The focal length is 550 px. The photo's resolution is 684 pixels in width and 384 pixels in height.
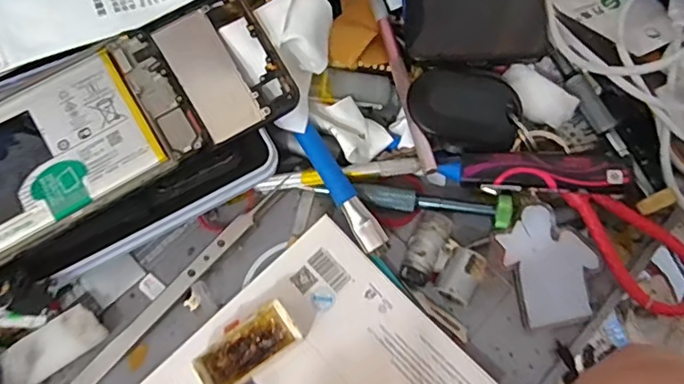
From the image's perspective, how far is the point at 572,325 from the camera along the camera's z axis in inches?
10.88

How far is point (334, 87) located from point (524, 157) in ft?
0.347

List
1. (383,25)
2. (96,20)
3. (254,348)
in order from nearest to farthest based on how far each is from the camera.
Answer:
(254,348) → (96,20) → (383,25)

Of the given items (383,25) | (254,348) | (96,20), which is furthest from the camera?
(383,25)

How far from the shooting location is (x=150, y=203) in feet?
0.868

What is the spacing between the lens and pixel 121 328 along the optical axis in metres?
0.268

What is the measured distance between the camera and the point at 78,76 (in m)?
0.263

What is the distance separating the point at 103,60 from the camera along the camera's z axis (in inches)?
10.38

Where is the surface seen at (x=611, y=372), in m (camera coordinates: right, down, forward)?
(0.086, 0.058, 0.179)

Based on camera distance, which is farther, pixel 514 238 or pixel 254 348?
pixel 514 238

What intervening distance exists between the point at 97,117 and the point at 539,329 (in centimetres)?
23.7

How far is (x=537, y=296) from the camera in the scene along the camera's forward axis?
0.911ft

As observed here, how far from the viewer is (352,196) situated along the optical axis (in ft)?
0.911

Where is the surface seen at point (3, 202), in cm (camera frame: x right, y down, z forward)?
(-15.2, 0.5, 24.5)

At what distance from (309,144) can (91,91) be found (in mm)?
107

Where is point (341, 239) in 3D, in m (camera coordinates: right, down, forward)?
(-0.001, 0.024, 0.278)

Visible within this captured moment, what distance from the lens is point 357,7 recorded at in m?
0.321

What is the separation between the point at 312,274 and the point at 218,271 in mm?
51

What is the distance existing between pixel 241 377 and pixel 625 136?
0.242m

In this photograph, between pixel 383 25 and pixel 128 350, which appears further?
pixel 383 25

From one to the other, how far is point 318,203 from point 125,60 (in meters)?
0.120

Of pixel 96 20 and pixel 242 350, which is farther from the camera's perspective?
pixel 96 20

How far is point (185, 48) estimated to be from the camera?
282mm
